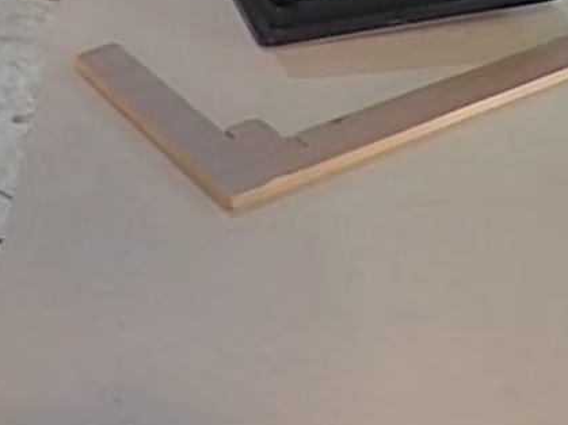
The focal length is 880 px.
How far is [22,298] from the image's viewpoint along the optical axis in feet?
1.284

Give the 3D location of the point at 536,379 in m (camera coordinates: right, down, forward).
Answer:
(0.103, 0.069, 0.374)

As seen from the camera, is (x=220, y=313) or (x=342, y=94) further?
(x=342, y=94)

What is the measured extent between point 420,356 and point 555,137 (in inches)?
8.04

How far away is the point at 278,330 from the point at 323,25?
26.9 centimetres

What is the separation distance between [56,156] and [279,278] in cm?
15.3

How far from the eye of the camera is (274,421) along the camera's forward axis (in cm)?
35.0

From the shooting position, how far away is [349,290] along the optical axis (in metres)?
0.410

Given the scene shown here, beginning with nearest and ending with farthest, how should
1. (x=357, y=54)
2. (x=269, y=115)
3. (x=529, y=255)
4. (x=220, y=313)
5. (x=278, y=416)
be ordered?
1. (x=278, y=416)
2. (x=220, y=313)
3. (x=529, y=255)
4. (x=269, y=115)
5. (x=357, y=54)

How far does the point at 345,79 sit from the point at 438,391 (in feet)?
0.820

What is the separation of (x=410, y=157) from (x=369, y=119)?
0.034 m

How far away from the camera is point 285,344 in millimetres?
382

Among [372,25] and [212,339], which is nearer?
[212,339]

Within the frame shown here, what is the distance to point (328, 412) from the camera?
1.166 feet

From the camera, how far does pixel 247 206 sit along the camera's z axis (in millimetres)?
451

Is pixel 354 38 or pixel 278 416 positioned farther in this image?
pixel 354 38

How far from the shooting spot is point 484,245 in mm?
440

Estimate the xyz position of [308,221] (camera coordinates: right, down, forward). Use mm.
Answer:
(12, 5, 451)

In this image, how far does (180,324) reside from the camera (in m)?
0.387

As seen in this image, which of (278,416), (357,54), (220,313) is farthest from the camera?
(357,54)

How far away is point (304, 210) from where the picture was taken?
457 millimetres

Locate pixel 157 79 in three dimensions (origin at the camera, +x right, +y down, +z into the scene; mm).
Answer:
(-76, -81, 531)

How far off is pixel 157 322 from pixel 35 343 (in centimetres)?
5.4
